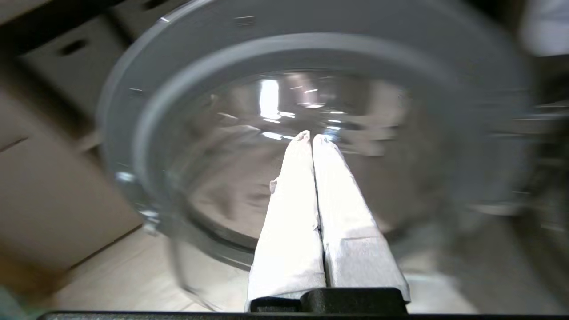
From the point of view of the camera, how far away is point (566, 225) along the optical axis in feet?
1.354

